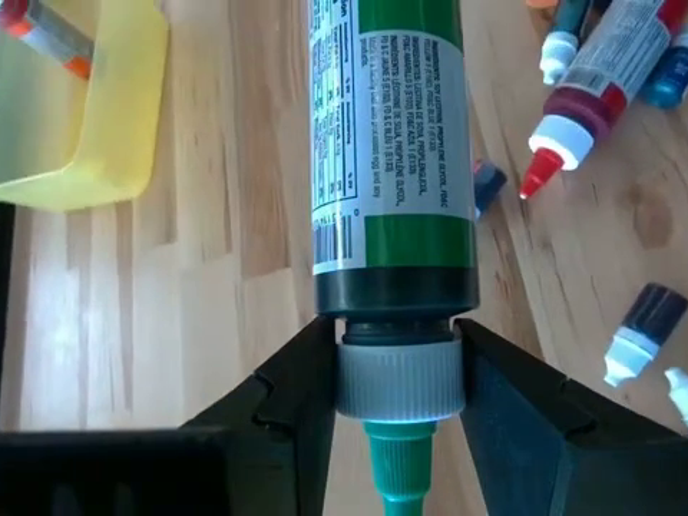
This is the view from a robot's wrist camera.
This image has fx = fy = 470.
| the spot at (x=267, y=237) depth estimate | 313 mm |
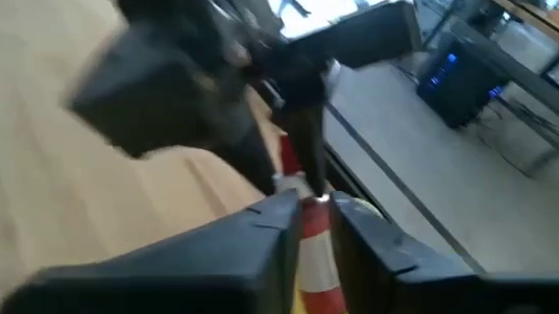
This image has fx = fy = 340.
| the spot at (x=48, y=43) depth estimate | 369 mm |
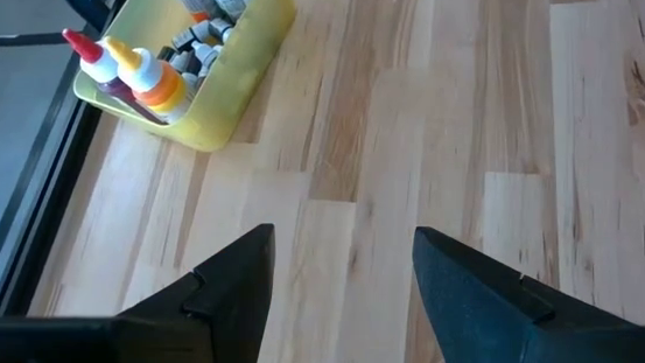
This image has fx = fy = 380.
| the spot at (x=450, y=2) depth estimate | 326 mm |
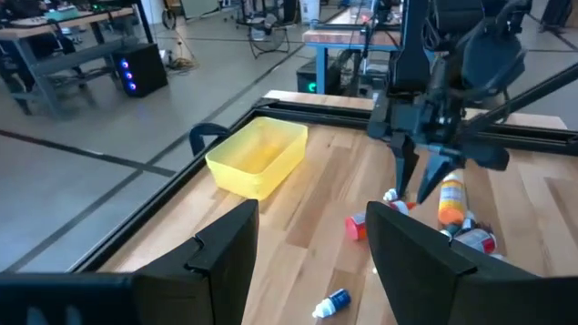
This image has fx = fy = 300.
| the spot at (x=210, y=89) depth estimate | 3414 mm |
